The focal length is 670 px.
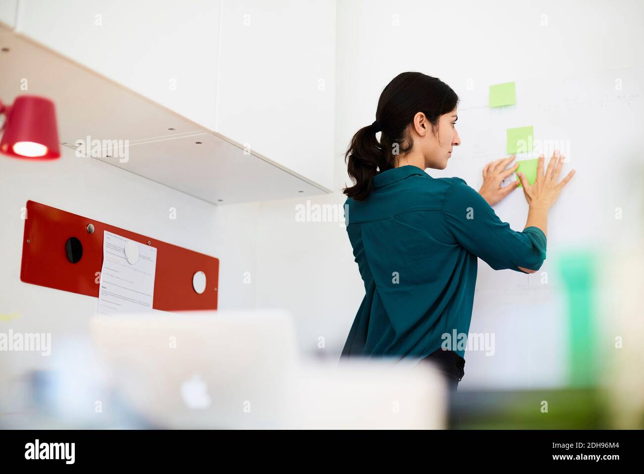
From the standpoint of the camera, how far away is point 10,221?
1.59m

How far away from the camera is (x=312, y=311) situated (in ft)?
7.56

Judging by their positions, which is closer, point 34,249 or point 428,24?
point 34,249

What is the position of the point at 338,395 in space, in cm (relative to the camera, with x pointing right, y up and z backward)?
(2, -15, -64)

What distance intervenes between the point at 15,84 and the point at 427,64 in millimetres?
1348

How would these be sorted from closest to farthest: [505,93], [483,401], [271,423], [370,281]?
[271,423] < [483,401] < [370,281] < [505,93]

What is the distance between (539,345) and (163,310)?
1.11 meters

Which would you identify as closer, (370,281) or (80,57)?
(80,57)

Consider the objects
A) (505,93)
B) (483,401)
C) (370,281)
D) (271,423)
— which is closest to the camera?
(271,423)

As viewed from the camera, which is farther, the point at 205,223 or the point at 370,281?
the point at 205,223

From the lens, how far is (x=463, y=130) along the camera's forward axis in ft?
6.89

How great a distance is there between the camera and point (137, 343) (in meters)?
0.66

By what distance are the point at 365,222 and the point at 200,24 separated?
65 centimetres

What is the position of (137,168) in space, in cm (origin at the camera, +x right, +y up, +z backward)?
(-54, 20, -195)

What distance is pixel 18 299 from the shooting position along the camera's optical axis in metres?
1.58

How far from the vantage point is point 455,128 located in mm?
2117

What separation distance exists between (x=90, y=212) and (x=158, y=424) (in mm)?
1270

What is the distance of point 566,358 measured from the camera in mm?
1831

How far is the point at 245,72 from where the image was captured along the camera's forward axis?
1.85 meters

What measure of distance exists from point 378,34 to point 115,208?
112cm

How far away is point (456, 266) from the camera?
1.59m

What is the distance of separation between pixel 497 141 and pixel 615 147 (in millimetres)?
331

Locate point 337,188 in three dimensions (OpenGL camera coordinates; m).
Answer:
(0.05, 0.17, -2.36)
